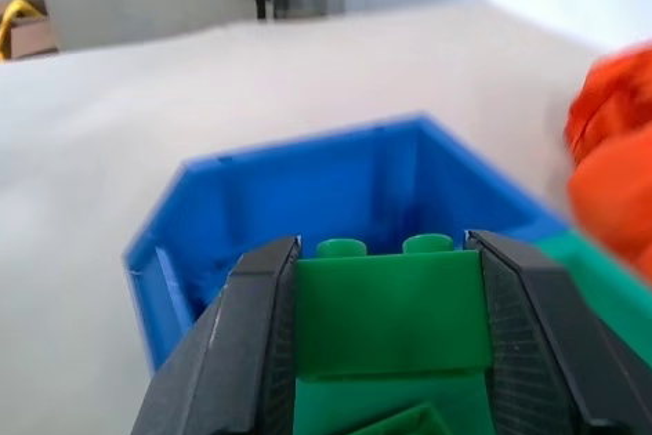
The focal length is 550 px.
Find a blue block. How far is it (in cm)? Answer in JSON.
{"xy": [384, 184], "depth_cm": 31.7}
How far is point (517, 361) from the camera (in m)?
0.07
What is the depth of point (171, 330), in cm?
23.0
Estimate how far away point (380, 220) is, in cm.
32.6
